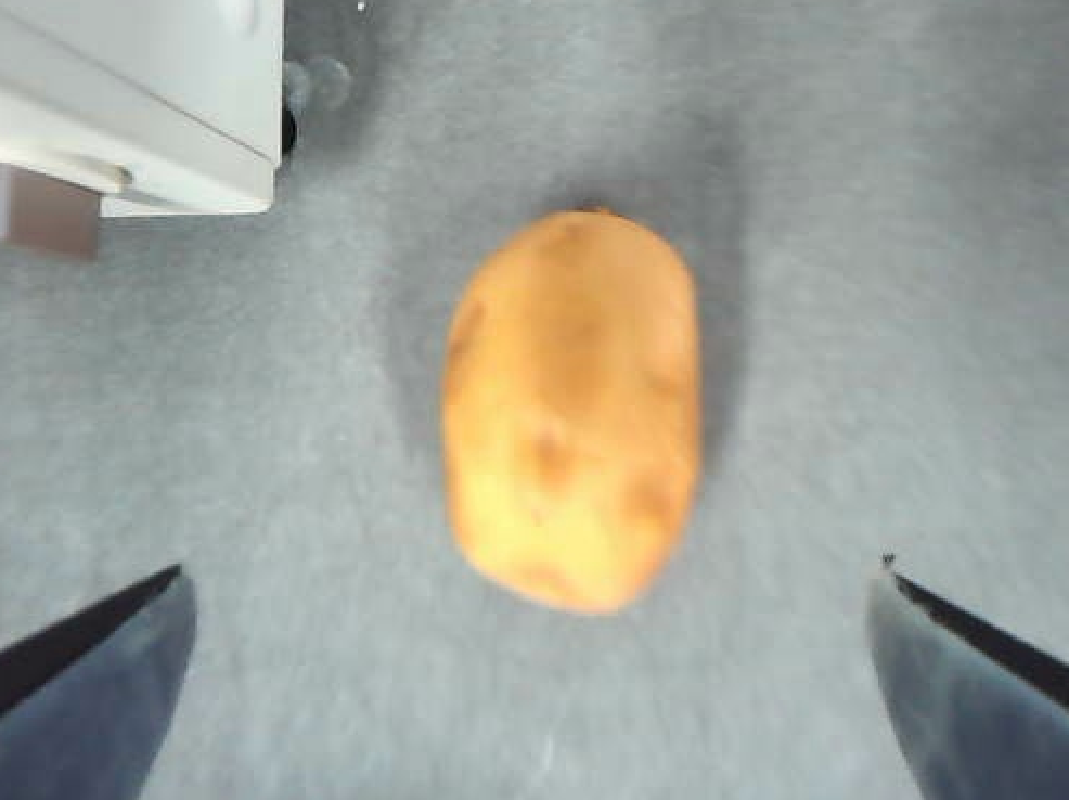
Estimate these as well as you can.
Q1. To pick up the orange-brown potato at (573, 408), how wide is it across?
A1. Approx. 2.4 inches.

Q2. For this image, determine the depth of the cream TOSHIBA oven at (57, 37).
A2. Approx. 6.7 inches.

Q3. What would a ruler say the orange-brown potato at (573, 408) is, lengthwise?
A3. Approx. 3.7 inches.

